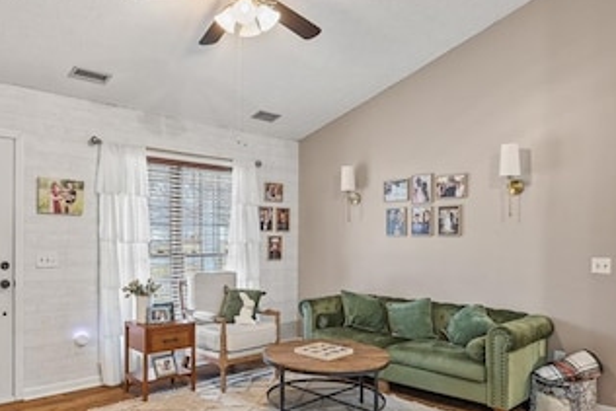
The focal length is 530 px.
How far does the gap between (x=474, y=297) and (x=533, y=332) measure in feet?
2.54

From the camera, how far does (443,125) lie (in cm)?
501

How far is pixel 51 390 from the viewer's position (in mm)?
4066

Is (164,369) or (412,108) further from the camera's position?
(412,108)

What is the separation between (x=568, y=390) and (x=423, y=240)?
70.3 inches

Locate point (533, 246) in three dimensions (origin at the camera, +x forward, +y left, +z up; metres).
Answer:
(4.40, -1.77, -0.35)

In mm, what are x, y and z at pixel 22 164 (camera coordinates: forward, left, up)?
(4024, 2268, 314)

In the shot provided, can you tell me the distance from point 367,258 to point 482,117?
174cm

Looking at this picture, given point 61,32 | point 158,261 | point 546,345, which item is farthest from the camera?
point 158,261

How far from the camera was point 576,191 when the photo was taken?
165 inches

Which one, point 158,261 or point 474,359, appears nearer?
point 474,359

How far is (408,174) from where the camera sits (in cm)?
526

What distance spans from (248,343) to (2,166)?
2.48 m

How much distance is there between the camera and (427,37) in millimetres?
4666

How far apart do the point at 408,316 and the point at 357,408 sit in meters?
1.15

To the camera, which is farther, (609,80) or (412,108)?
(412,108)

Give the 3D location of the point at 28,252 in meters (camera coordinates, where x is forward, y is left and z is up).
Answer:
(4.02, 2.25, -0.38)

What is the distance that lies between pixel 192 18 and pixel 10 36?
1221 mm

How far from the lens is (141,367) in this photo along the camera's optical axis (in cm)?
444

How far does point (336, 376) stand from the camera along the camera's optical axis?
3558 mm

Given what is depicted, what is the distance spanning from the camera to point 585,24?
421 cm

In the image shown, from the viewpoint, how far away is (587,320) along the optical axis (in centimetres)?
408

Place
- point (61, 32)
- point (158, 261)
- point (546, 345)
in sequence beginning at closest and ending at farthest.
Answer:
point (61, 32)
point (546, 345)
point (158, 261)
